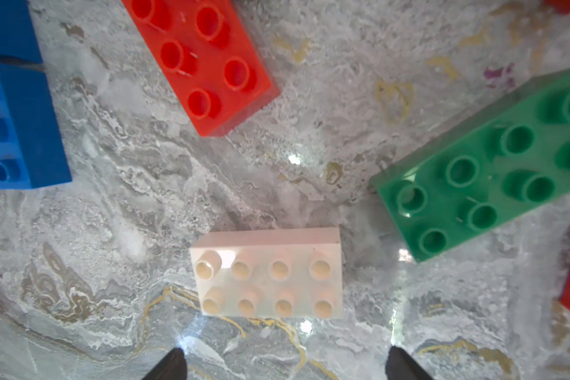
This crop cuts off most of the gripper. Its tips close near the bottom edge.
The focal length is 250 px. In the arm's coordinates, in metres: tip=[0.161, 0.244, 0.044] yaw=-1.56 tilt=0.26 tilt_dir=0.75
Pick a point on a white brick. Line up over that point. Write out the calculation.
White brick: at (268, 271)
Spot straight below the gripper: (298, 305)
Error right in the image ≈ -0.011 m
Error up in the image ≈ 0.027 m
Image right, in the arm's axes = (cos(yaw), sin(yaw)) = (cos(-1.56), sin(-1.56)) = (0.011, -1.000)
Image up, in the arm's axes = (-sin(yaw), cos(yaw)) = (1.000, 0.011)
Move = error right × image right + error up × image up = -0.011 × (0.011, -1.000) + 0.027 × (1.000, 0.011) = (0.027, 0.011) m
New position = tip + move = (0.161, 0.244) + (0.027, 0.011) = (0.188, 0.255) m
Length of the move = √(0.027² + 0.011²) = 0.029 m
Lined up to begin with (within 0.02 m)? 0.029 ≥ 0.02, so no
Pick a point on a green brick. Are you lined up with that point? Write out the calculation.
Green brick: at (499, 162)
Spot straight below the gripper: (298, 305)
Error right in the image ≈ 0.065 m
Error up in the image ≈ 0.069 m
Image right, in the arm's axes = (cos(yaw), sin(yaw)) = (cos(-1.56), sin(-1.56)) = (0.011, -1.000)
Image up, in the arm's axes = (-sin(yaw), cos(yaw)) = (1.000, 0.011)
Move = error right × image right + error up × image up = 0.065 × (0.011, -1.000) + 0.069 × (1.000, 0.011) = (0.070, -0.064) m
New position = tip + move = (0.161, 0.244) + (0.070, -0.064) = (0.231, 0.180) m
Length of the move = √(0.070² + (-0.064)²) = 0.095 m
Lined up (within 0.02 m)? 0.095 ≥ 0.02, so no
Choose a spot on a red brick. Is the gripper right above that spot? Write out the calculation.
Red brick: at (204, 56)
Spot straight below the gripper: (298, 305)
Error right in the image ≈ -0.032 m
Error up in the image ≈ 0.100 m
Image right, in the arm's axes = (cos(yaw), sin(yaw)) = (cos(-1.56), sin(-1.56)) = (0.011, -1.000)
Image up, in the arm's axes = (-sin(yaw), cos(yaw)) = (1.000, 0.011)
Move = error right × image right + error up × image up = -0.032 × (0.011, -1.000) + 0.100 × (1.000, 0.011) = (0.100, 0.033) m
New position = tip + move = (0.161, 0.244) + (0.100, 0.033) = (0.261, 0.277) m
Length of the move = √(0.100² + 0.033²) = 0.105 m
Lined up (within 0.02 m)? 0.105 ≥ 0.02, so no
